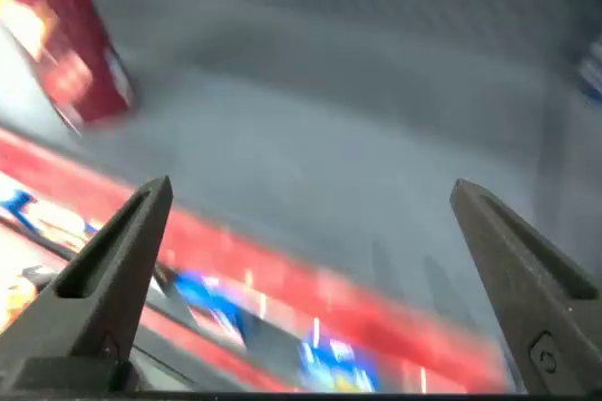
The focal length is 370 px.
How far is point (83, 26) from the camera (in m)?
0.270
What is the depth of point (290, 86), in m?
0.350
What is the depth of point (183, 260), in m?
0.269
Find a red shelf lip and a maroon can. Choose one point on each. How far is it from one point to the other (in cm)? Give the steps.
Red shelf lip: at (397, 332), depth ≈ 20.5 cm
Maroon can: at (75, 85), depth ≈ 29.1 cm
Difference across the image ≈ 28.6 cm
Depth difference = 29.1 - 20.5 = 8.6 cm
Distance = sqrt(difference across the image^2 + depth difference^2) = sqrt(28.6^2 + 8.6^2) = 29.9 cm
